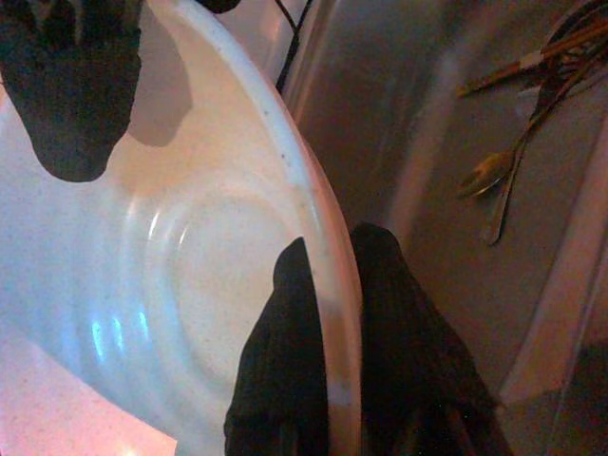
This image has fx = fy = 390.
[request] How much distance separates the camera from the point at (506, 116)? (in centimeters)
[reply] The camera is 39.8 centimeters from the point at (506, 116).
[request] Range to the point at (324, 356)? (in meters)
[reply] About 0.062 meters from the camera.
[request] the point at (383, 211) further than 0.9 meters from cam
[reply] No.
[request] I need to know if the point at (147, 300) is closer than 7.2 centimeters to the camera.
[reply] No.
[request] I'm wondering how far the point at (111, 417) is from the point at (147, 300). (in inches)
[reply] About 1.9 inches apart.
